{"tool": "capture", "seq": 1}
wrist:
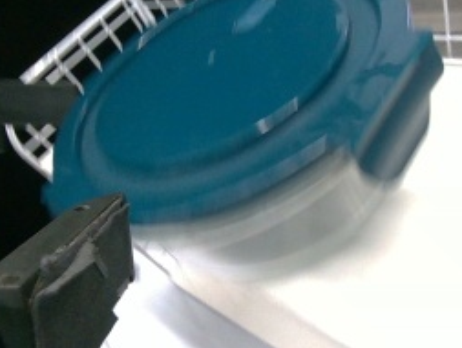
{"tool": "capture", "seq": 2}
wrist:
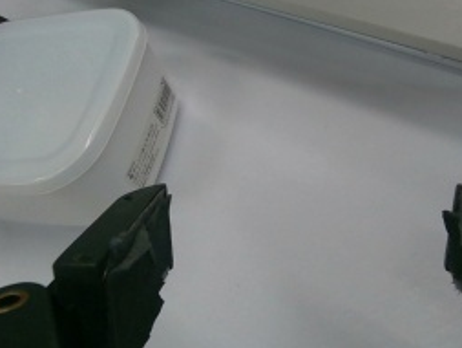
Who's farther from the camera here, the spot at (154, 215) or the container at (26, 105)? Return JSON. {"answer": "container at (26, 105)"}
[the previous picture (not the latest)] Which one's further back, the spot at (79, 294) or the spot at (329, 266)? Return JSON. {"answer": "spot at (329, 266)"}
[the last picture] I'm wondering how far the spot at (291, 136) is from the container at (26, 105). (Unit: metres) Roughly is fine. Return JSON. {"answer_m": 0.14}
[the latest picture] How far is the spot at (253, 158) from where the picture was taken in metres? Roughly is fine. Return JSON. {"answer_m": 0.23}
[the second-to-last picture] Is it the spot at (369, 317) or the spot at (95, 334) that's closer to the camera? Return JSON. {"answer": "spot at (95, 334)"}
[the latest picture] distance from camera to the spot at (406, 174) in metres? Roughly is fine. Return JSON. {"answer_m": 0.19}
